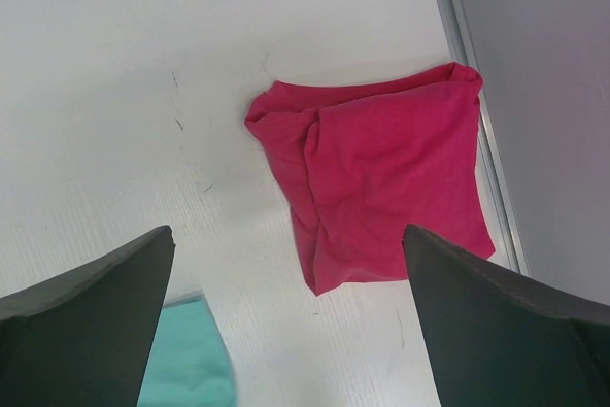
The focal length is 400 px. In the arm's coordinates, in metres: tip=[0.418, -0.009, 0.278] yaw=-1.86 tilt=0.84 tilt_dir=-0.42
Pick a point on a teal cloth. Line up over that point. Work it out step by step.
Teal cloth: at (188, 391)
Where the gripper would land: (255, 193)
Gap right in the image ≈ -0.071 m
Gap up in the image ≈ -0.203 m
Image right, in the arm's axes = (cos(yaw), sin(yaw)) = (cos(-1.86), sin(-1.86)) = (-0.285, -0.958)
Image up, in the arm's axes = (-sin(yaw), cos(yaw)) = (0.958, -0.285)
Move = gap right × image right + gap up × image up = -0.071 × (-0.285, -0.958) + (-0.203) × (0.958, -0.285) = (-0.174, 0.126) m
New position = tip + move = (0.418, -0.009) + (-0.174, 0.126) = (0.244, 0.117) m
Length of the move = √((-0.174)² + 0.126²) = 0.215 m
Lined up before the move (within 0.02 m)? 0.215 ≥ 0.02, so no
